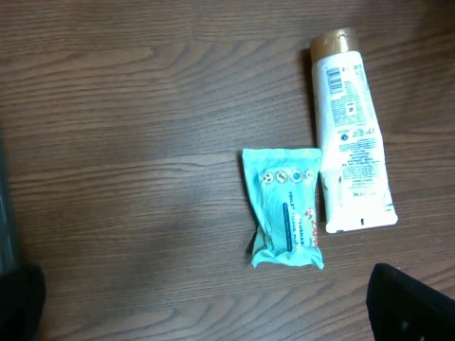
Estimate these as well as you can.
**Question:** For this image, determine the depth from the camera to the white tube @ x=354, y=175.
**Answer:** 0.319 m or so.

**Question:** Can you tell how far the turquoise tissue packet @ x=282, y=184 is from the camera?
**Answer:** Roughly 0.322 m from the viewpoint.

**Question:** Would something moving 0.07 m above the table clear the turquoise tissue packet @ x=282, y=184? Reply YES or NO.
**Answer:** YES

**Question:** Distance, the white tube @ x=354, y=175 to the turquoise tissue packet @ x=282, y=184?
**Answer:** Straight line: 0.075 m.

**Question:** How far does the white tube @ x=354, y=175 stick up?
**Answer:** It stands 0.046 m high.

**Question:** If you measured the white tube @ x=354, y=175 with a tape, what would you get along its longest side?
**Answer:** 0.211 m.

